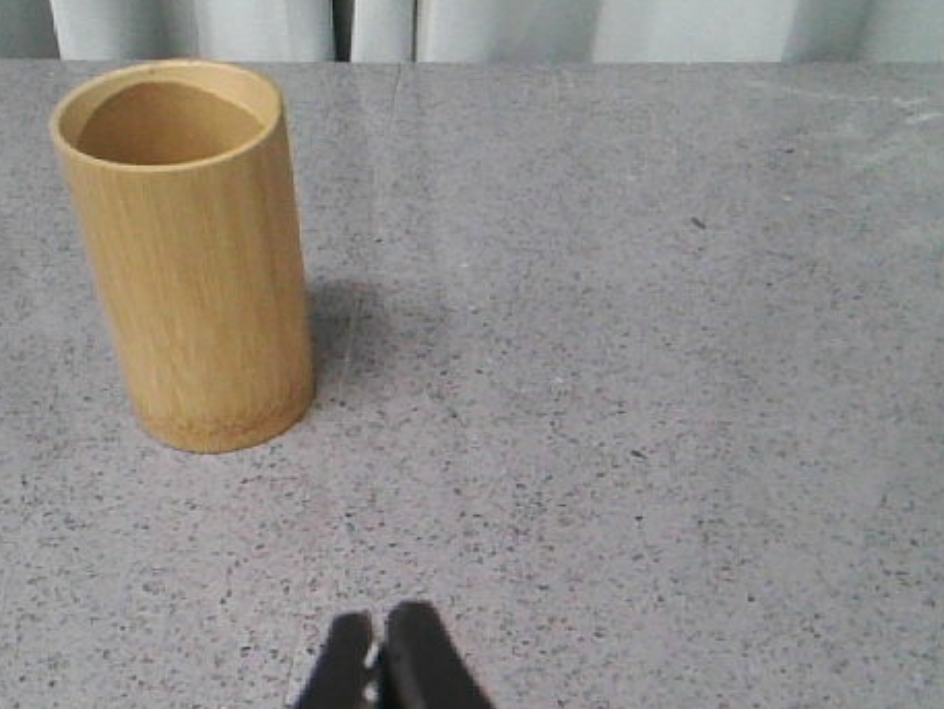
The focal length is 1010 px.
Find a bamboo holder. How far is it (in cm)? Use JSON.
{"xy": [170, 143], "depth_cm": 39.4}
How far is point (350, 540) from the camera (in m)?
0.37
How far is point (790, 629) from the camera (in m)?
0.34
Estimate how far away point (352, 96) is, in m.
0.64
